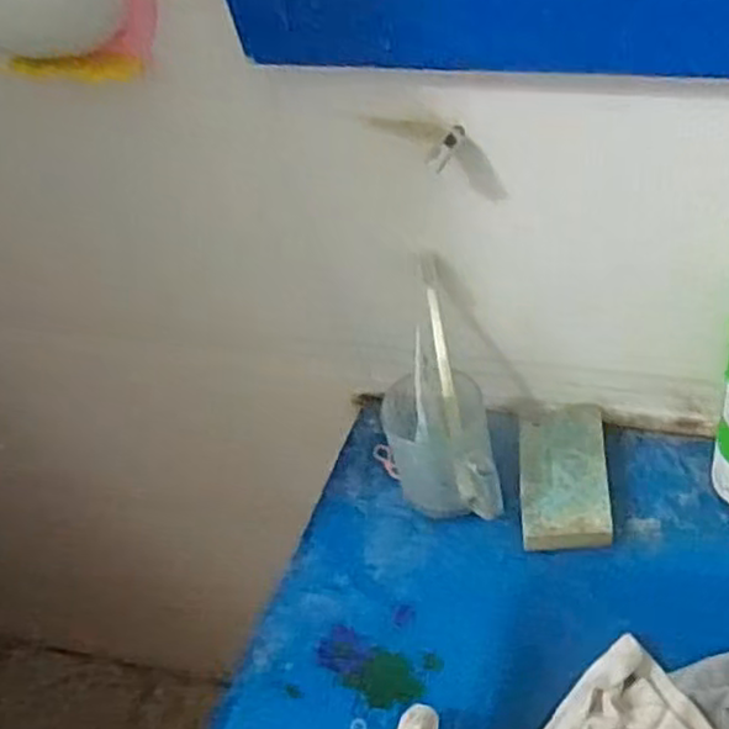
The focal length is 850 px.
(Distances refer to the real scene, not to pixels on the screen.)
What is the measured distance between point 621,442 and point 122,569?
110.7 centimetres

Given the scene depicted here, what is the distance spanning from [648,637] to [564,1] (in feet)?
1.423

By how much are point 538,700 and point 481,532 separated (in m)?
0.128

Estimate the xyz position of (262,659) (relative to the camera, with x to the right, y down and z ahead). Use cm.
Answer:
(-6.6, 20.6, 58.9)

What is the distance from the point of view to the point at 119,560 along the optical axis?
153.6cm

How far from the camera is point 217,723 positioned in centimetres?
56.9

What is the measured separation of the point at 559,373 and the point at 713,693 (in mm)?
268

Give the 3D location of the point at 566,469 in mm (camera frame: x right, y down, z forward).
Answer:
(156, 82, 625)

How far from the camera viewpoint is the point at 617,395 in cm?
64.7

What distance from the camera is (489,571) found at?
60.4 cm

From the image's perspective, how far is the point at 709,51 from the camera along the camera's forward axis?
512mm

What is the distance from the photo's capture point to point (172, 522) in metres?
1.560

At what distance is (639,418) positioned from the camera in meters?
0.652

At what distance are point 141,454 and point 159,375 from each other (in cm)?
14.6

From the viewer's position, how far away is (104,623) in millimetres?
1509

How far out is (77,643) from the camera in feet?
4.928

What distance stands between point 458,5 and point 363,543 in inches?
14.47

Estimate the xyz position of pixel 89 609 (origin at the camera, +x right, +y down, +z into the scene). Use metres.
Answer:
(-0.453, 0.433, 1.529)
